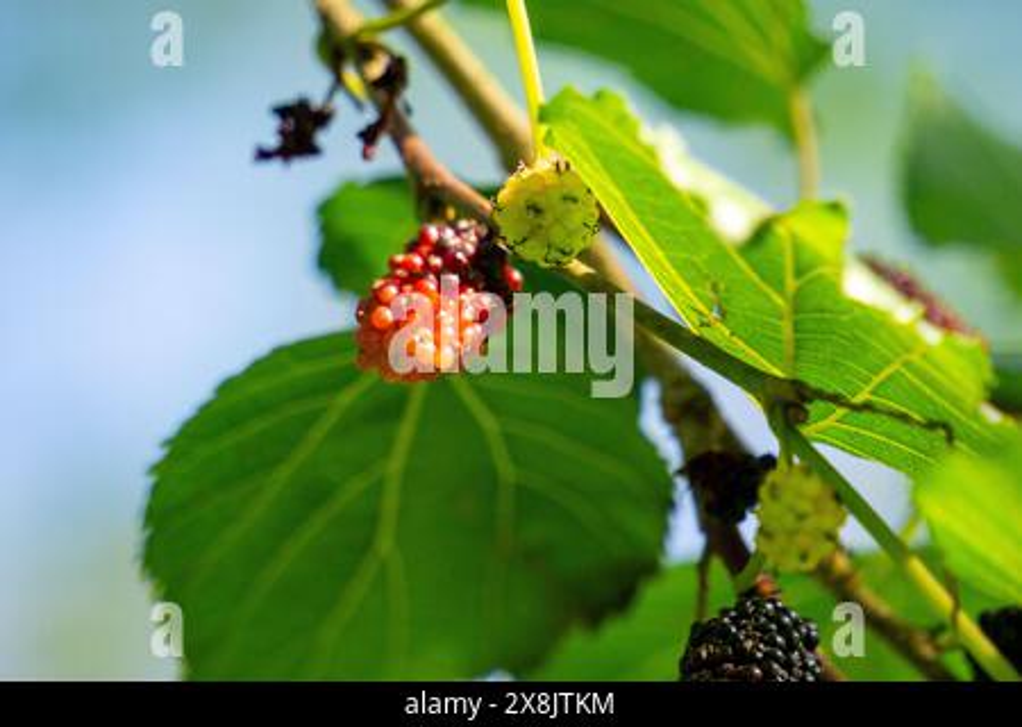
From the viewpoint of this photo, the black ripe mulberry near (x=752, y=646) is 25.0 cm away.
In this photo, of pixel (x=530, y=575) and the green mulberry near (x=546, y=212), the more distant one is pixel (x=530, y=575).
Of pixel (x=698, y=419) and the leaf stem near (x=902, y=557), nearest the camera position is the leaf stem near (x=902, y=557).
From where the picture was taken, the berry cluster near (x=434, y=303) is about 25.4 cm away.
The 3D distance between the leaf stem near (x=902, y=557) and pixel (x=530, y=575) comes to 11.3 cm.
